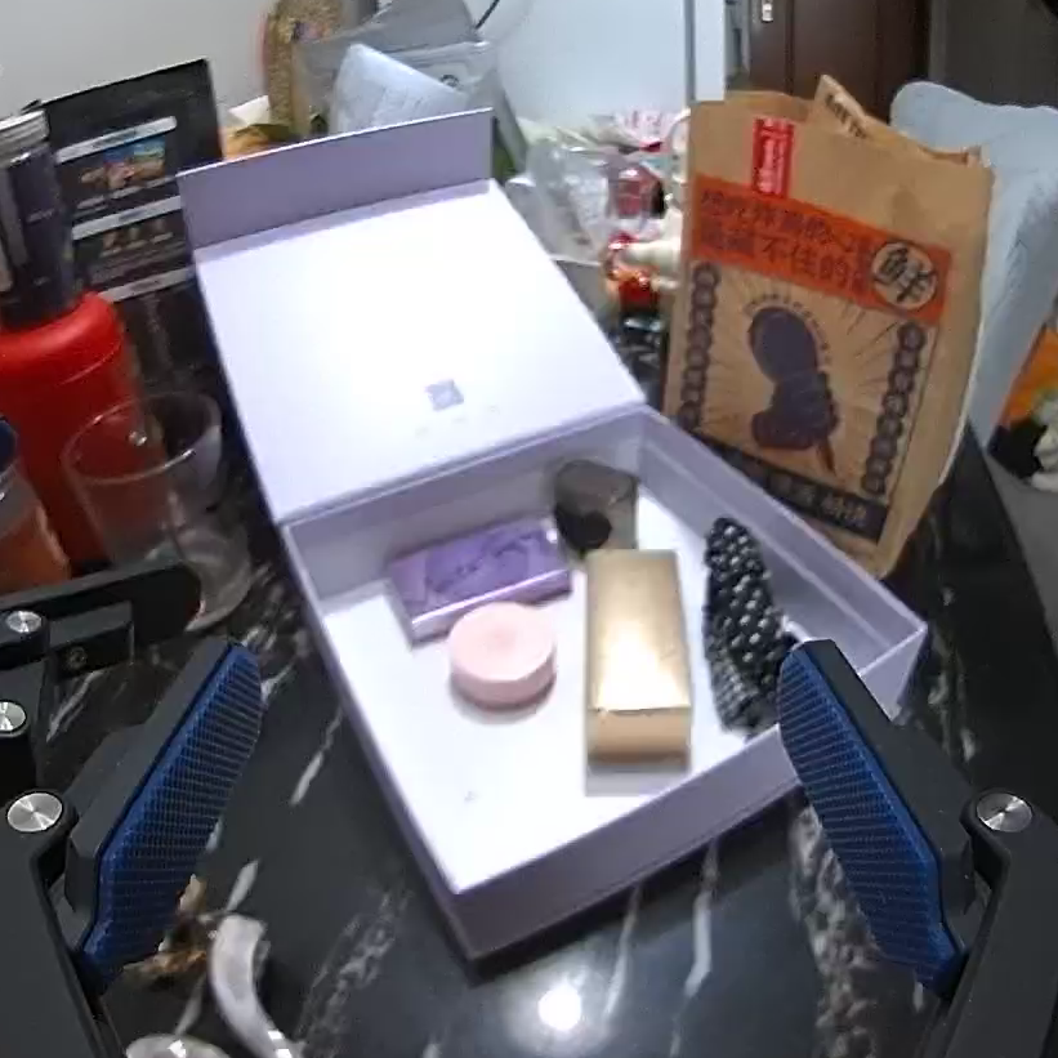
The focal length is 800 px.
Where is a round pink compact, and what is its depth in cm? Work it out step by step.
Location: (501, 655)
Edge pixels: (449, 664), (556, 652)
Size in pixels = sqrt((556 - 449)^2 + (664 - 652)^2) = 108 px
True size: about 4.9 cm
Distance = focal length * true size / size in pixels = 800 * 4.9 / 108 = 36.3 cm
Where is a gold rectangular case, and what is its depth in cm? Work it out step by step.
Location: (637, 659)
Edge pixels: (586, 658), (688, 658)
Size in pixels = 688 - 586 = 102 px
True size: about 4.3 cm
Distance = focal length * true size / size in pixels = 800 * 4.3 / 102 = 33.7 cm
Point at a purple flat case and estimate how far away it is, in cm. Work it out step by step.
Location: (480, 575)
Edge pixels: (397, 603), (560, 546)
Size in pixels = sqrt((560 - 397)^2 + (603 - 546)^2) = 173 px
True size: about 9.2 cm
Distance = focal length * true size / size in pixels = 800 * 9.2 / 173 = 42.5 cm
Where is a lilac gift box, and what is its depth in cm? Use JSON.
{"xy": [602, 865], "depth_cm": 25.4}
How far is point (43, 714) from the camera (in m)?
0.11
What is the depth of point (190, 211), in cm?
47.2
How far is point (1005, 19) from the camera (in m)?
2.27
